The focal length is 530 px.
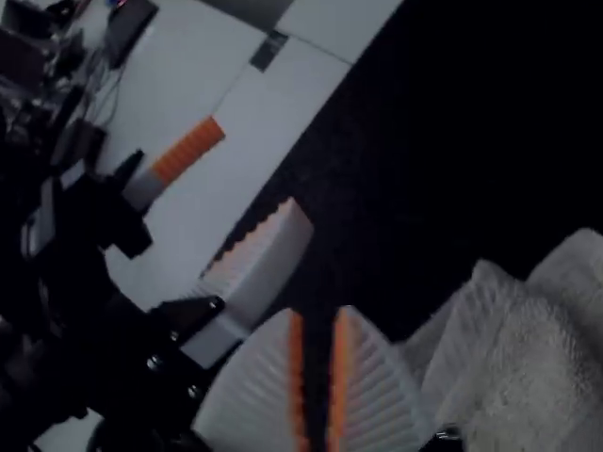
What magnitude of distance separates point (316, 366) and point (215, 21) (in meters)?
0.57

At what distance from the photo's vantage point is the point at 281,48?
0.51m

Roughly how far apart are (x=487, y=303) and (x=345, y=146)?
0.22m

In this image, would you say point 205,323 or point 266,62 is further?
point 266,62

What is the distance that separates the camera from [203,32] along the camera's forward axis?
714 millimetres

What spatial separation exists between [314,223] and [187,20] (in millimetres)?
610

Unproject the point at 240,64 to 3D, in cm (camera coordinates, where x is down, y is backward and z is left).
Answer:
(-19.7, -56.8, 7.8)

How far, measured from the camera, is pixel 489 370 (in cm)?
16.0

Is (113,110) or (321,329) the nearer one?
(321,329)

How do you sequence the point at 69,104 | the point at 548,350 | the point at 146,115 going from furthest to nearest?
the point at 69,104
the point at 146,115
the point at 548,350

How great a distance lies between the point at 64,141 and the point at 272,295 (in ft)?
2.73

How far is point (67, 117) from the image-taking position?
3.915ft

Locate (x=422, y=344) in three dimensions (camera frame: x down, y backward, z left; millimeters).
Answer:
(51, -235, -53)

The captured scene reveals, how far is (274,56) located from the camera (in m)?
0.51

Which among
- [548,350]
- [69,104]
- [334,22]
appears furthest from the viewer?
[69,104]

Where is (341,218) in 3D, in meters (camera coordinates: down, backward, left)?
(-0.011, -0.337, -0.021)

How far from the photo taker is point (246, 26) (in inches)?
23.66

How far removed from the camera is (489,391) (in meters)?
0.16

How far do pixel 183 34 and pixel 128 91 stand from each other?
0.18 meters

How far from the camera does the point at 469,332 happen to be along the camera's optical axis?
0.16 m

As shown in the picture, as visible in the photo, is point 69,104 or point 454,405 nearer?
point 454,405

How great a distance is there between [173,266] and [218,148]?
0.13 metres

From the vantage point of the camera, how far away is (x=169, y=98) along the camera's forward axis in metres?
0.70
